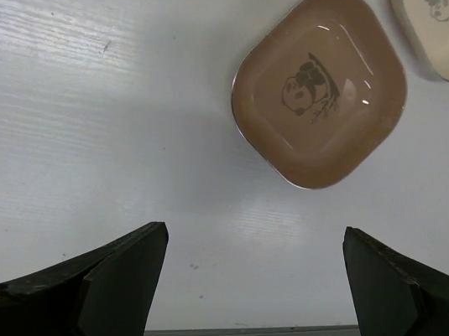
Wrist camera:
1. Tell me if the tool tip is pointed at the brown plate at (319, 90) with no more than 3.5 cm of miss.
No.
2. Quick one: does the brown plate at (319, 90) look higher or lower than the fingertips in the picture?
Higher.
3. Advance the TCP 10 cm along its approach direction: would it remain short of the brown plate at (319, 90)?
Yes.
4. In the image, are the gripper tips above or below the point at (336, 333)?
Above.
